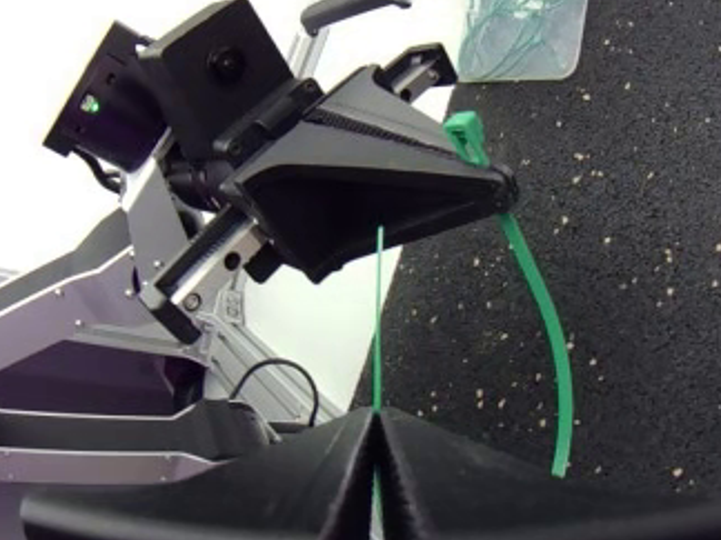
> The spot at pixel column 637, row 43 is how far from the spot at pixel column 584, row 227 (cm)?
~15.3 cm
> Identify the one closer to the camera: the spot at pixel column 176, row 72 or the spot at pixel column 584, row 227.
the spot at pixel column 176, row 72
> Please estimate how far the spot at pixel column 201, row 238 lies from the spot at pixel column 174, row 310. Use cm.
~2.8 cm
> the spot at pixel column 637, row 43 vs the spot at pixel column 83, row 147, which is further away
the spot at pixel column 637, row 43
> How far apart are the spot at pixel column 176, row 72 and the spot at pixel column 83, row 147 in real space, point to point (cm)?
~7.7 cm
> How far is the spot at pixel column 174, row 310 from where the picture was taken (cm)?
~16.2 cm
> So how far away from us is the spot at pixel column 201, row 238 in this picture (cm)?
~17.5 cm
